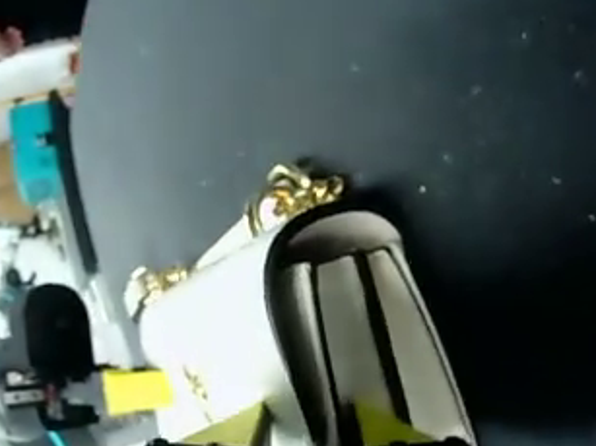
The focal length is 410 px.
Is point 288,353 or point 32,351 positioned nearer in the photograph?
point 288,353

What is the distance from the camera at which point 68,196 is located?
1247 millimetres

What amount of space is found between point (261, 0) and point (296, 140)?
2.24 inches

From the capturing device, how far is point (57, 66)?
9.502ft

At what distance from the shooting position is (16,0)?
0.835 m

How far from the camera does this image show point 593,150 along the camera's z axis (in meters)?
0.064

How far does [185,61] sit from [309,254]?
5.81 inches

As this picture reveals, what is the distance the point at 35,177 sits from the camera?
1.224 m

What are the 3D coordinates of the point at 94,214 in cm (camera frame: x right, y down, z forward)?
(-34.9, -1.9, 64.7)

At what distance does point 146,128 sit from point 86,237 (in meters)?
1.150

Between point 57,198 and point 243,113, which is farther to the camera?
point 57,198

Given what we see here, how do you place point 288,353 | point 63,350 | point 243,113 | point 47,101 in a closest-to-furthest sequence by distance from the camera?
point 288,353, point 243,113, point 63,350, point 47,101

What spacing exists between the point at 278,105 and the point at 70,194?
52.99 inches

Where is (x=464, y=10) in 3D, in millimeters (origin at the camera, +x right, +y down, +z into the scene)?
(37, -49, 79)

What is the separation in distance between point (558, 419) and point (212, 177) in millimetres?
181

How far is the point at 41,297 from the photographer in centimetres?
27.6

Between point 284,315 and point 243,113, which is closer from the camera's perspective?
point 284,315

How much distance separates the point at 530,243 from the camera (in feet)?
0.263

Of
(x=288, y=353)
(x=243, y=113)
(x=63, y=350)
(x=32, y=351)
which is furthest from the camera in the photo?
(x=63, y=350)

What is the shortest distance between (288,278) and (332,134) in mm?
47

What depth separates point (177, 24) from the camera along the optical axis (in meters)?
0.202

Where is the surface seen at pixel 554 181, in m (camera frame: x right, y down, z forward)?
(0.053, -0.009, 0.073)

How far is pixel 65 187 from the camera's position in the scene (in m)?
1.246
